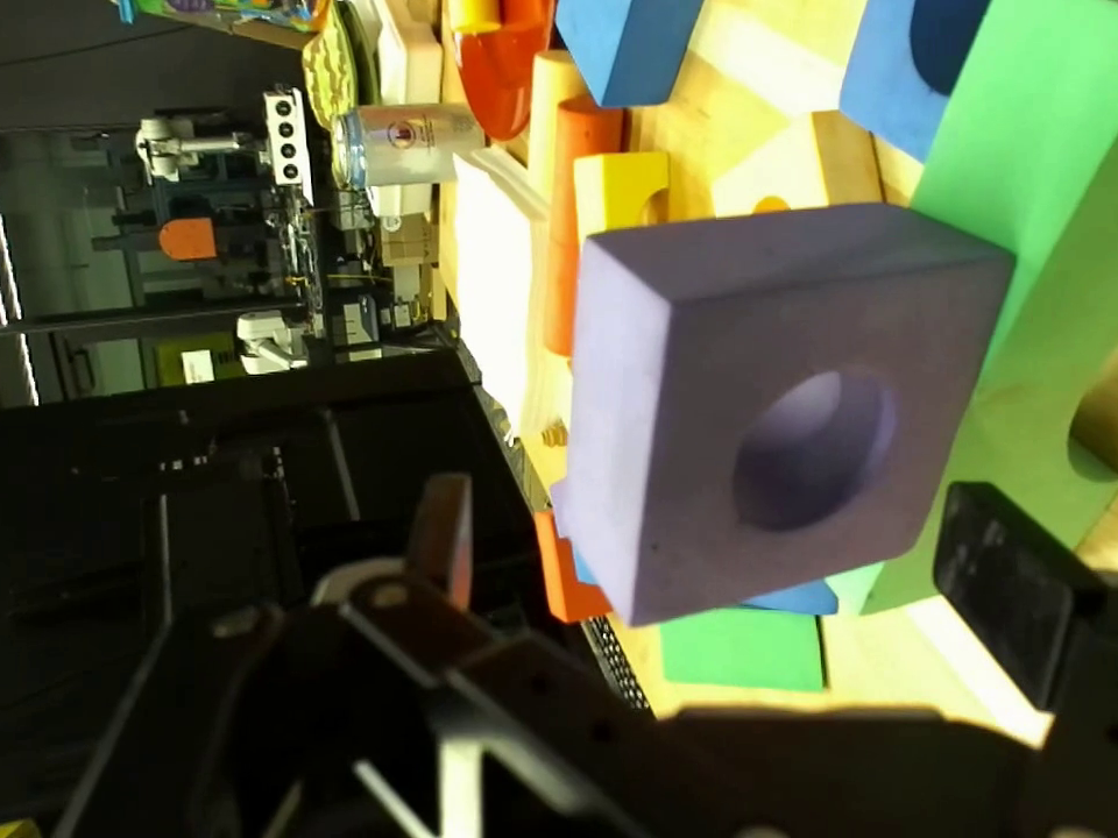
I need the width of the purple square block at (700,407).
around 8.4 cm

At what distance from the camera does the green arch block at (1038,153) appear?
around 15.9 cm

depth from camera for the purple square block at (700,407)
around 15.1 cm

